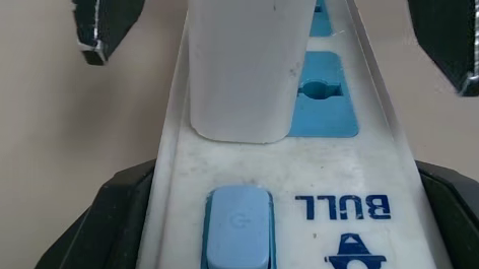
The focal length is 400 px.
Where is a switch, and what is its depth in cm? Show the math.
Position in the image: (237, 246)
Endpoints: (207, 233), (270, 233)
Span in the image = 270 - 207 = 63 px
Physical span ~ 1.1 cm
Distance from the camera = focal length * physical span / span in the image = 400 * 1.1 / 63 = 7.0 cm
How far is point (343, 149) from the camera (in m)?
0.091
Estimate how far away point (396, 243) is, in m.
0.075
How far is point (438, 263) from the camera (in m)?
0.073
